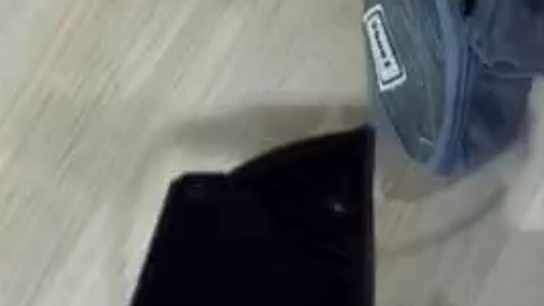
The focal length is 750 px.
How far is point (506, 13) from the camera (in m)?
0.304
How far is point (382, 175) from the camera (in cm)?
37.4
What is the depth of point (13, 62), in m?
0.376
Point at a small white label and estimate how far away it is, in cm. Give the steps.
Pixel: (391, 72)
Edge pixels: (374, 7), (393, 87)
Span in pixels = √((393 - 374)² + (87 - 7)²) = 82 px
True span ≈ 3.7 cm
Depth = focal length × true span / span in pixels = 750 × 3.7 / 82 = 33.8 cm
